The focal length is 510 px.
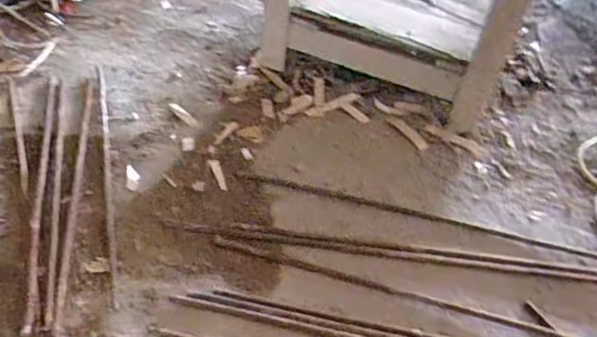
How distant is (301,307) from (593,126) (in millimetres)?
729

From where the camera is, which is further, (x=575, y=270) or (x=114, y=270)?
(x=575, y=270)

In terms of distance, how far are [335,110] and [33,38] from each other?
26.49 inches

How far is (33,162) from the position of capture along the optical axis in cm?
79.3

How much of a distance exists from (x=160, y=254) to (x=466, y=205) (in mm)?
486

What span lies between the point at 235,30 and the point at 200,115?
339 mm

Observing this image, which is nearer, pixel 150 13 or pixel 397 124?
pixel 397 124

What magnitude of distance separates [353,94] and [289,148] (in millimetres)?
202

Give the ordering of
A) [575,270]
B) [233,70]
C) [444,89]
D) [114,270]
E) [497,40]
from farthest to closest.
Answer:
1. [233,70]
2. [444,89]
3. [497,40]
4. [575,270]
5. [114,270]

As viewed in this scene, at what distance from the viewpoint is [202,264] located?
27.48 inches

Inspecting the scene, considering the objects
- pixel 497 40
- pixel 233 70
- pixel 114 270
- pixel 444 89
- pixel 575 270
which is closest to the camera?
pixel 114 270

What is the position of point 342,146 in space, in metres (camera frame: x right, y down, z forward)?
(0.080, -0.041, 0.929)

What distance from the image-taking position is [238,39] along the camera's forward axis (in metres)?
1.153

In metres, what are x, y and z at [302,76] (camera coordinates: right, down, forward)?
(0.008, -0.192, 1.053)

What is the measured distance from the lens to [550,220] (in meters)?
0.836

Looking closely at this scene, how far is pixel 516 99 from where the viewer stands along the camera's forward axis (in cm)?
107.7

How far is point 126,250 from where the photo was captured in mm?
693

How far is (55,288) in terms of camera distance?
63.8cm

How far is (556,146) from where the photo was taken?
3.214ft

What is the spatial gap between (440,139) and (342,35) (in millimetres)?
277

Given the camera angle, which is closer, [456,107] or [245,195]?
[245,195]

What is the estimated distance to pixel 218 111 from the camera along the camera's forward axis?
949 millimetres

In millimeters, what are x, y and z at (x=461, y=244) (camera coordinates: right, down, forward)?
(240, 113, 767)
